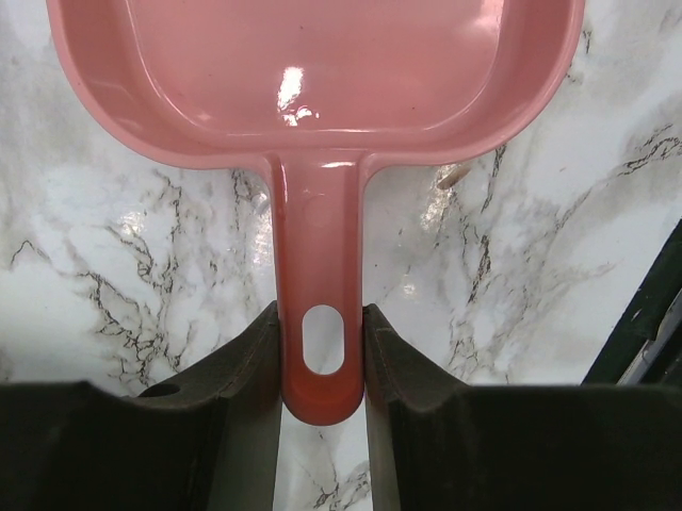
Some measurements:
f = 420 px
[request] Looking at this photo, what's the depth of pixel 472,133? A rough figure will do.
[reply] 12cm
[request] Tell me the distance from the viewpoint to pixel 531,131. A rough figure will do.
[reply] 15cm
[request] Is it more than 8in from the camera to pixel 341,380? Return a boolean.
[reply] false
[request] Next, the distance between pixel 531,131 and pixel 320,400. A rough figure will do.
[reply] 12cm
